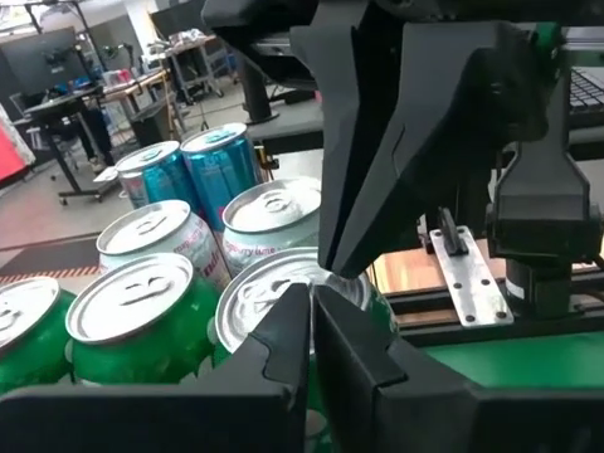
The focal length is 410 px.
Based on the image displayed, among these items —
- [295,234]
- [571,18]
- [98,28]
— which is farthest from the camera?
[98,28]

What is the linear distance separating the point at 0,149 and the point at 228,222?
17.193ft

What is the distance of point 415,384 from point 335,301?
0.036m

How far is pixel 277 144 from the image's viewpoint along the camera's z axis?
0.806 metres

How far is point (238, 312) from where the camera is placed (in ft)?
0.428

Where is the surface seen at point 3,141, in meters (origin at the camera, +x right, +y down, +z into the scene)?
(-3.300, -0.939, 4.235)

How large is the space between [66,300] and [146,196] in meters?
0.123

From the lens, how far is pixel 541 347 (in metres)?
0.409

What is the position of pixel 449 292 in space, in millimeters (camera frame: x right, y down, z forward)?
(167, 75, 476)

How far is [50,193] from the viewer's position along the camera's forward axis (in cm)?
423.8

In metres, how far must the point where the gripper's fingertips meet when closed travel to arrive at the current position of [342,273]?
0.023

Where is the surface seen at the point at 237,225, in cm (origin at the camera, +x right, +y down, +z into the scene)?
(-3.1, 0.0, 18.9)

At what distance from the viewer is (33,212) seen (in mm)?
3851

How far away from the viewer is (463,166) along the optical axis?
135mm

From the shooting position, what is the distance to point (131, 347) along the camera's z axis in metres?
0.138

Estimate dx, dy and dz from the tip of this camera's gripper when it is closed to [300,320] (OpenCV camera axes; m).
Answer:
(-0.003, -0.001, -0.028)

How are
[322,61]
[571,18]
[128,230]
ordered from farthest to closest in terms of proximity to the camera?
[128,230]
[322,61]
[571,18]

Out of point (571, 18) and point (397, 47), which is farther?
point (397, 47)

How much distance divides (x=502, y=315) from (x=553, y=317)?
44 mm

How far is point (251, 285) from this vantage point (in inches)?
5.54

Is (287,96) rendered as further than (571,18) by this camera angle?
Yes

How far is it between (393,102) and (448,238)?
441mm

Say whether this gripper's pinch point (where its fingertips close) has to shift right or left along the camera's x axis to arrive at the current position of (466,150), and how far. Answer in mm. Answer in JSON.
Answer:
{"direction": "right", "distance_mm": 49}

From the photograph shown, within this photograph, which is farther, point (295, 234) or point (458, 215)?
point (458, 215)

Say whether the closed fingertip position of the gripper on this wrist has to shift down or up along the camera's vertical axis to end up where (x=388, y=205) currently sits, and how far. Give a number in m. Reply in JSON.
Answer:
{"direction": "up", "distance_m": 0.026}

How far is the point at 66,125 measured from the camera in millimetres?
3320

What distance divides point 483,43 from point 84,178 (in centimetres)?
443.7
